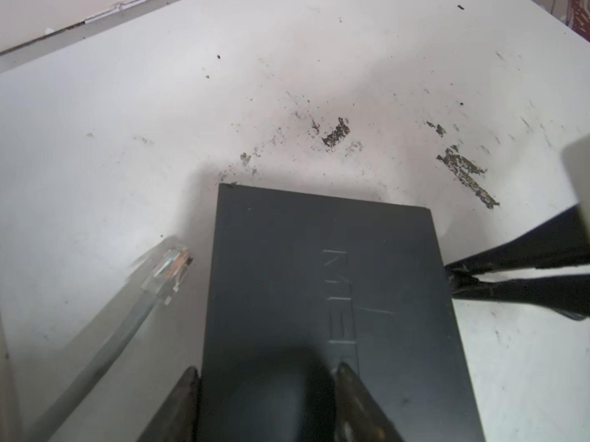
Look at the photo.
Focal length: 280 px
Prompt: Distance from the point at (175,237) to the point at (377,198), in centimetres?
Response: approx 11cm

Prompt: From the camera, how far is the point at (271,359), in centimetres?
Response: Maybe 9cm.

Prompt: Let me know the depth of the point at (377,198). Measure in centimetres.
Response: Close to 17cm.

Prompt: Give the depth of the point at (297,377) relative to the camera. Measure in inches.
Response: Roughly 4in.

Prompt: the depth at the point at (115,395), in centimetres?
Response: It's 10cm away.

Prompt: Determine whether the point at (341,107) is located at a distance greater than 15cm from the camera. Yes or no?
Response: yes

